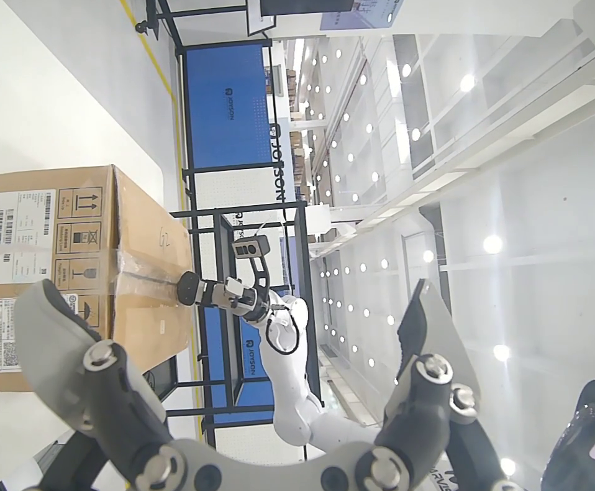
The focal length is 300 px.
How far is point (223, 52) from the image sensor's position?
11.605 ft

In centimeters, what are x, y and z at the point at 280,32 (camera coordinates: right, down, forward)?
(-18.9, -234.7, 339.0)

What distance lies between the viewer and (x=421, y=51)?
15.198ft

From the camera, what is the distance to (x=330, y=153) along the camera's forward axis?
6.20m

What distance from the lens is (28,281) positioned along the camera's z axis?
0.889 feet

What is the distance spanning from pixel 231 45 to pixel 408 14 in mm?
2015

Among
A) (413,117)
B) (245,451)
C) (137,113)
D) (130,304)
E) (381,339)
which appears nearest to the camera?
(130,304)

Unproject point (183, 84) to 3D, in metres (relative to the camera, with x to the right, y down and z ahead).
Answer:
(-1.322, -1.870, 3.459)

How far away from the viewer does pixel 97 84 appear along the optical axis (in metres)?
1.74

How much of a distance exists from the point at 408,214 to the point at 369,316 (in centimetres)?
219.0

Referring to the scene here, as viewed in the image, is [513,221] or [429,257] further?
[429,257]

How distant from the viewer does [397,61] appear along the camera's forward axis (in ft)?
16.20

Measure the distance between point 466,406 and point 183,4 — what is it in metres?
4.02

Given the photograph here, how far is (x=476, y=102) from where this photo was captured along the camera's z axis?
4.50m

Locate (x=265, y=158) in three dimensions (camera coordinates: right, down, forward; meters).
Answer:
(-0.367, -0.985, 3.458)

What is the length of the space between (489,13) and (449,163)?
1.85m

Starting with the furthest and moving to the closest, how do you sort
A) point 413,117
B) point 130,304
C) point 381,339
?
point 381,339, point 413,117, point 130,304

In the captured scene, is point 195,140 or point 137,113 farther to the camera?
point 195,140

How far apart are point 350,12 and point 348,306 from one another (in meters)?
4.94

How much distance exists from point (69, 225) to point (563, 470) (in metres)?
0.74

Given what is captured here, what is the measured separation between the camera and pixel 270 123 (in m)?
3.50

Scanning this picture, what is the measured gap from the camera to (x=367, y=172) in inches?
240.05

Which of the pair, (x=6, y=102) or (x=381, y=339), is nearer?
(x=6, y=102)
